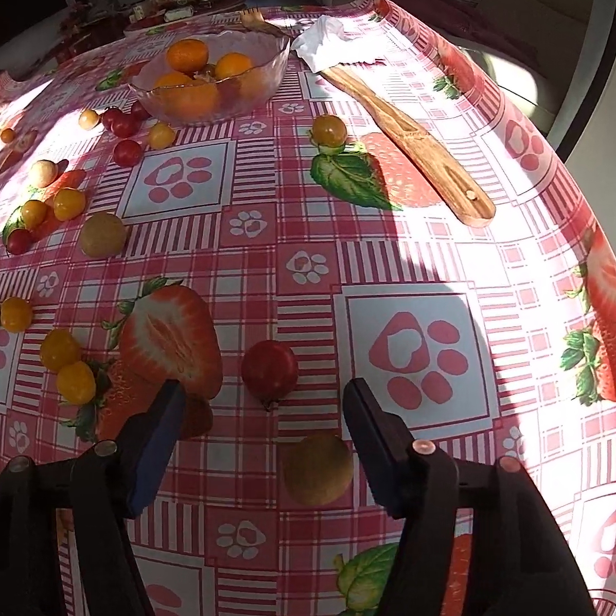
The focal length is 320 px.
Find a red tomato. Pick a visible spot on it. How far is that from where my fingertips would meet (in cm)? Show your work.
Where the fingertips would meet: at (265, 392), depth ~ 12.9 cm
Red tomato: at (270, 370), depth ~ 11.5 cm
Ahead = object depth - fingertip depth = 11.5 - 12.9 = -1.4 cm
Right of the fingertips ~ 0.2 cm
Down from the fingertips ~ -1.3 cm
Total distance = sqrt(ahead**2 + right**2 + down**2) = sqrt((-1.4)**2 + 0.2**2 + (-1.3)**2) = 1.9 cm
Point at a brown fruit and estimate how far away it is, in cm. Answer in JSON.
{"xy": [318, 469], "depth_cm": 9.5}
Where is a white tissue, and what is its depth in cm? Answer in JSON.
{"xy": [326, 45], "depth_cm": 21.4}
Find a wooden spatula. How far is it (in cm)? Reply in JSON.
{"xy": [410, 140], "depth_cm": 17.1}
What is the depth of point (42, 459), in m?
0.12
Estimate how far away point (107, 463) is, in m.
0.07
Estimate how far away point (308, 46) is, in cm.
21.9
